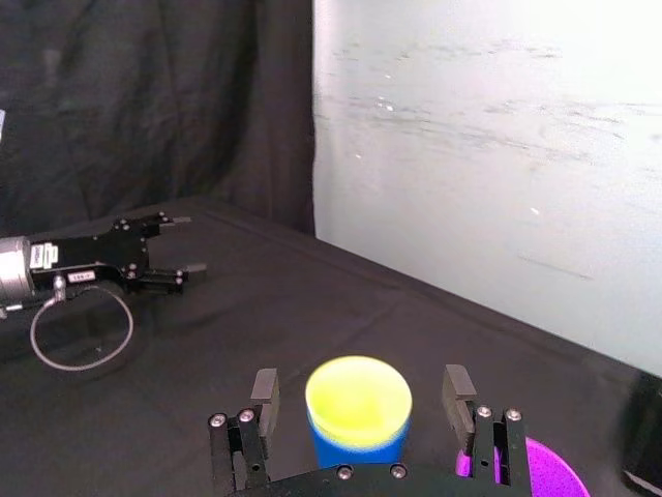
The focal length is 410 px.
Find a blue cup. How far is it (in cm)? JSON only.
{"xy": [351, 454], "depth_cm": 22.7}
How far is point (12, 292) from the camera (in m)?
0.349
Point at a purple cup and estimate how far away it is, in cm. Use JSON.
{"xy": [541, 473], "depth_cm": 22.8}
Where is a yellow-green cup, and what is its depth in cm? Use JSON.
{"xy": [357, 398], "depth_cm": 25.7}
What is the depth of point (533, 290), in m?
0.718
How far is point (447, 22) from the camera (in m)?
0.679
